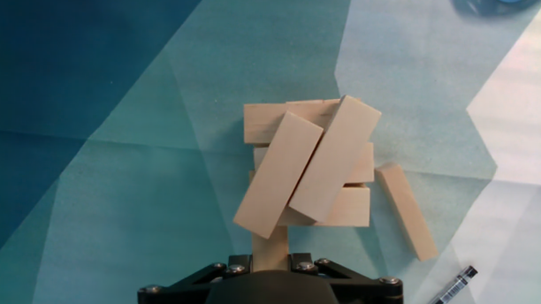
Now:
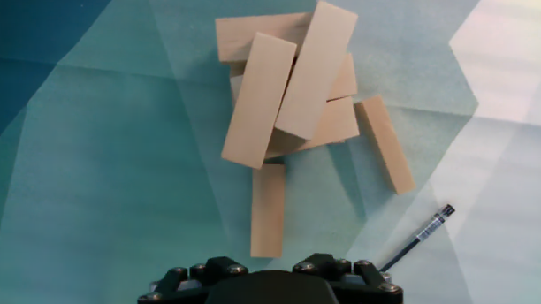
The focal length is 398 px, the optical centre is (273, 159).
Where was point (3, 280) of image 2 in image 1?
out of view
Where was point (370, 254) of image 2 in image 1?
out of view
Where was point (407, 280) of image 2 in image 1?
out of view
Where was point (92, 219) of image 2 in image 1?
out of view
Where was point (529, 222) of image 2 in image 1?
out of view
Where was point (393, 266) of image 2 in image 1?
out of view
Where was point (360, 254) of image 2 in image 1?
out of view
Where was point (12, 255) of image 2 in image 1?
out of view
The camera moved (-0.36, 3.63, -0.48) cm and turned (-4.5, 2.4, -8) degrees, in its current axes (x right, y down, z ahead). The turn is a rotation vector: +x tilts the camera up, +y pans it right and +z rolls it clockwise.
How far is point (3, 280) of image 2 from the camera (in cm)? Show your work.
In image 1: out of view, so can't triangulate
Depth ≈ 35.6 cm
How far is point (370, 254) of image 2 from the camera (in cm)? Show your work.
In image 1: out of view, so can't triangulate
Depth ≈ 35.5 cm
